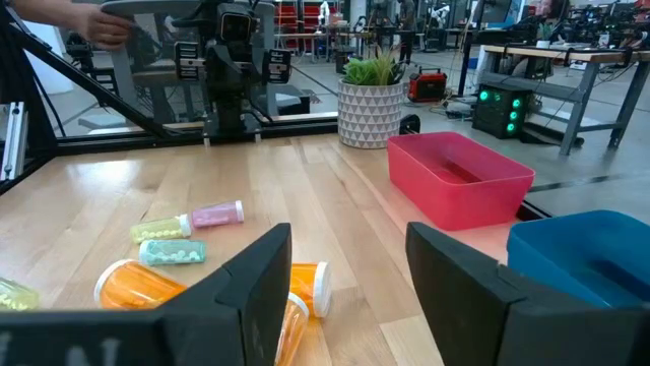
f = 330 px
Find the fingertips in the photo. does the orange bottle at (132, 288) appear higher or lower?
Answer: lower
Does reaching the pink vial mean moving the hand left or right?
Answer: left
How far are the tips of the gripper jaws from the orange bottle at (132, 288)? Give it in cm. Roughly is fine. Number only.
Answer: 24
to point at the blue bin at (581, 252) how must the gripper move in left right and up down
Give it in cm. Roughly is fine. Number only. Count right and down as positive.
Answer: 24, 12
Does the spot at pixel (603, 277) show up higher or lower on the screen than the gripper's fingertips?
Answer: lower
